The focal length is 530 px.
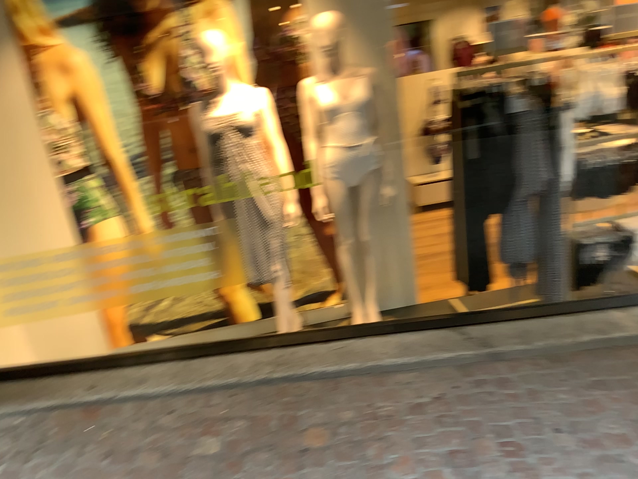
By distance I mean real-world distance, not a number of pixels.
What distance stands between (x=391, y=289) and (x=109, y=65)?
2.75 meters

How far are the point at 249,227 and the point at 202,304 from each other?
65 cm

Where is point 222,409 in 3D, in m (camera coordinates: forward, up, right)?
(2.27, -0.73, -0.39)

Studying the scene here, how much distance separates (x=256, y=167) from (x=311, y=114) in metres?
0.42

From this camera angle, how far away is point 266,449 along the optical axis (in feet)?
6.64

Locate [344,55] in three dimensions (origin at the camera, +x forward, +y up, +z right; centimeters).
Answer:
(294, 103, 17)

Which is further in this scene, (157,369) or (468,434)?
(157,369)

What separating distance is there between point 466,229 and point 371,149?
0.72 metres

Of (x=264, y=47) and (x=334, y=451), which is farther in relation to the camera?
(x=264, y=47)

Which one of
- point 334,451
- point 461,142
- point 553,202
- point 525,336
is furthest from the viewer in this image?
point 553,202

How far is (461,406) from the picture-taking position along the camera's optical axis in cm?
219

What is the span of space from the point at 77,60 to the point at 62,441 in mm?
1870

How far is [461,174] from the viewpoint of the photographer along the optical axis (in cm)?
283

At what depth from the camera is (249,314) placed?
9.39 feet

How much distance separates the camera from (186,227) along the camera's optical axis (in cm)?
259

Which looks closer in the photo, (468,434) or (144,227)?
(468,434)

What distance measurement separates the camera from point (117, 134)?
288cm

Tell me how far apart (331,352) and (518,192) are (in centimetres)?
132

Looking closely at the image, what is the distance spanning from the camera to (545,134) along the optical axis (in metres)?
2.79

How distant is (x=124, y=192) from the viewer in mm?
2721

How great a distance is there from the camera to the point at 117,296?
2.47 metres

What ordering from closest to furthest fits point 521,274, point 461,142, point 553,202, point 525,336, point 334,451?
point 334,451
point 525,336
point 461,142
point 553,202
point 521,274

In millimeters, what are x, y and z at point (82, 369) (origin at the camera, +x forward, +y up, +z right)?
(2482, -608, -1087)
